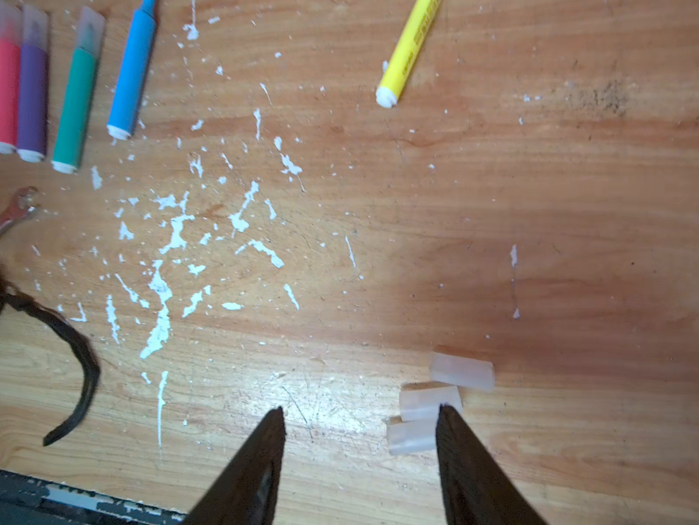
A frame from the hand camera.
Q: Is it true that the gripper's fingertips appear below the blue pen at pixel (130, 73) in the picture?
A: Yes.
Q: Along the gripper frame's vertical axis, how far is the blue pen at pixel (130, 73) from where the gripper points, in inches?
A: It's 4.1 inches up.
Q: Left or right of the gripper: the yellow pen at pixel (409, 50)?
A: That's right.
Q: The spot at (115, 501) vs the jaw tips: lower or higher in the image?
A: In the image, the spot at (115, 501) appears lower than the jaw tips.
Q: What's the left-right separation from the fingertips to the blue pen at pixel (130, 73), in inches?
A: 7.3 inches to the left or so.
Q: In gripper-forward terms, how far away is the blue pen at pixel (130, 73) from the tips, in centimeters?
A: 21.6 centimeters forward.
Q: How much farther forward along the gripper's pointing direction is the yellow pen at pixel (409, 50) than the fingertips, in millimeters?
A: That'd be 168 millimeters.
